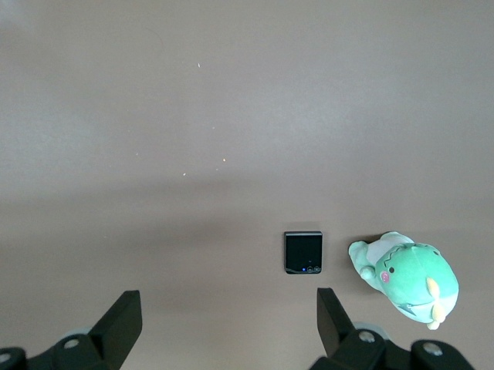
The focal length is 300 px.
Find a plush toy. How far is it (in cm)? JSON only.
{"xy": [407, 270], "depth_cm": 41.3}
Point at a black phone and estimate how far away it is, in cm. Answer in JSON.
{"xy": [302, 244], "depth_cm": 57.6}
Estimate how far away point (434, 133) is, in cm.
54.6
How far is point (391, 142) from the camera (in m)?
0.551
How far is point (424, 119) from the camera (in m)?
0.543
